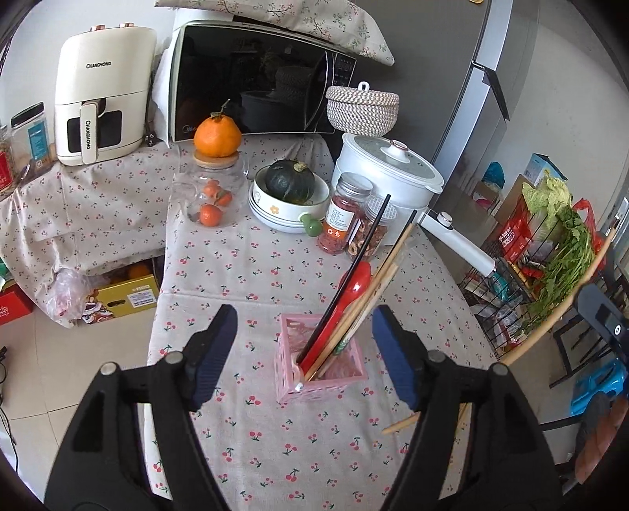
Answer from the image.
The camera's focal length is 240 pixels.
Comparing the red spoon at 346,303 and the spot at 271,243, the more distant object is the spot at 271,243.
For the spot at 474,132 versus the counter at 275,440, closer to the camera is the counter at 275,440.
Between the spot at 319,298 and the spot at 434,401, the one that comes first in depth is the spot at 434,401.
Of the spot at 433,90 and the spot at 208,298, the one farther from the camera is the spot at 433,90.
